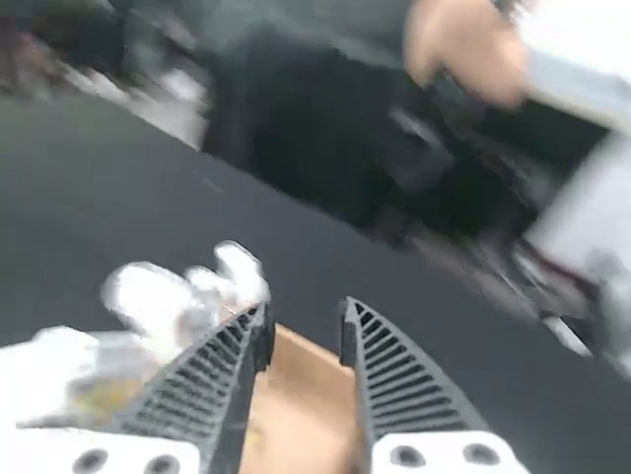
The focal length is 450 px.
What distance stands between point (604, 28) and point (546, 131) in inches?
17.08

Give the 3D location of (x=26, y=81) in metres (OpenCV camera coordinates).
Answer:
(-1.122, -0.596, 1.774)

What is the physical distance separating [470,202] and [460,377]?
4.289 ft

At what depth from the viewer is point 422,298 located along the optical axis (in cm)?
51.3

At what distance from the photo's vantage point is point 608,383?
478mm

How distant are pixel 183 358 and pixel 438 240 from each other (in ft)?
5.707

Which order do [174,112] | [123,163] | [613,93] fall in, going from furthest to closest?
[174,112] → [613,93] → [123,163]

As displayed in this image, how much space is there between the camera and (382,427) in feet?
0.273

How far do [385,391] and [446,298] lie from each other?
0.456 m

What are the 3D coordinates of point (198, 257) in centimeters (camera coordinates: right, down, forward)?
(-12.1, 2.8, 48.8)

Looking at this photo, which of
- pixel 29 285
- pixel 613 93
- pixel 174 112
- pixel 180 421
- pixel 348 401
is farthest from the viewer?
pixel 174 112

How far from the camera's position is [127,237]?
0.490 metres

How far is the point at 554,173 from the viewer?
1531 millimetres

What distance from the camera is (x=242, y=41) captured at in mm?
697

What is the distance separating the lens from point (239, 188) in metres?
0.595

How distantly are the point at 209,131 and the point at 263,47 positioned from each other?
0.197 m

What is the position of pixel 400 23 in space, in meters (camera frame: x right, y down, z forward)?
(0.142, -0.322, 0.693)

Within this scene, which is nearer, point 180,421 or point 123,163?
point 180,421

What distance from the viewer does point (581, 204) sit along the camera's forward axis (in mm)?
1672

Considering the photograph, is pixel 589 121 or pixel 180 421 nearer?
pixel 180 421

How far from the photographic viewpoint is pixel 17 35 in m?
1.664

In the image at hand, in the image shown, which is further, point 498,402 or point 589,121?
point 589,121

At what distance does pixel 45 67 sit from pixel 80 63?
0.468 ft
